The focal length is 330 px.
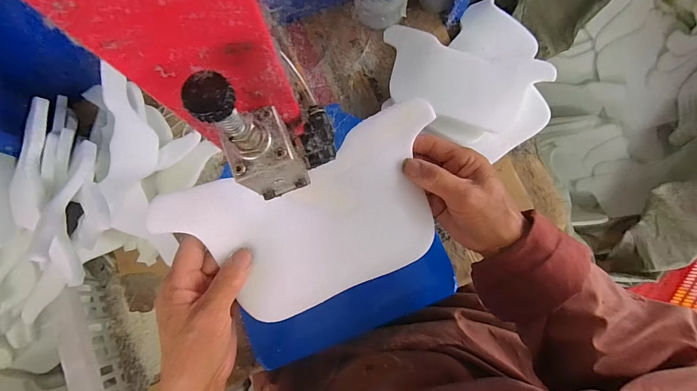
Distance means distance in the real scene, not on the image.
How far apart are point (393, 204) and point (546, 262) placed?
13.9cm

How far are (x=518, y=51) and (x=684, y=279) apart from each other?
1.087 m

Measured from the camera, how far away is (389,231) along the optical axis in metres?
0.303

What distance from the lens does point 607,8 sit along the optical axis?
74.9 centimetres

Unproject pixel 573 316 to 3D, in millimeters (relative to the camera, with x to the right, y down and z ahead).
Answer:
(195, 105, 288)

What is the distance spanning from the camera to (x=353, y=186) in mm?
308

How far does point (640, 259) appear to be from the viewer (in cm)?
67.9

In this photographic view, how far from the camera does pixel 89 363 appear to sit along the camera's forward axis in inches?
15.91

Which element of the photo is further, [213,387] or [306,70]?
[306,70]

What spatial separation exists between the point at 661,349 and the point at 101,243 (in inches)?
23.12

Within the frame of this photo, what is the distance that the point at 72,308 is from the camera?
1.336 feet

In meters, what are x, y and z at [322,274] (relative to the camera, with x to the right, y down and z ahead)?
(-0.023, 0.071, 0.298)

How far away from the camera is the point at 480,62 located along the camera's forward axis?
50.0cm

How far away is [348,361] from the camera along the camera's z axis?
1.530 ft

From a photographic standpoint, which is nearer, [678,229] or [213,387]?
[213,387]

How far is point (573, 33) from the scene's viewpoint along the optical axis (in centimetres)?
65.8

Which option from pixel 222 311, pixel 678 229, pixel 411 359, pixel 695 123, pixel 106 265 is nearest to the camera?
pixel 222 311

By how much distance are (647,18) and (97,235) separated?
1.109 m

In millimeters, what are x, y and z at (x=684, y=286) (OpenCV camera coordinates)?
(1049, 284, 1040)

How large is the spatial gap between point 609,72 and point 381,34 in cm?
62.3

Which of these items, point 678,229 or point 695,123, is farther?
point 695,123

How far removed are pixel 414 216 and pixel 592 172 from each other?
71.8 centimetres

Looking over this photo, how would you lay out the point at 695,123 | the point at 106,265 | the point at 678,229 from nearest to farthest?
1. the point at 106,265
2. the point at 678,229
3. the point at 695,123
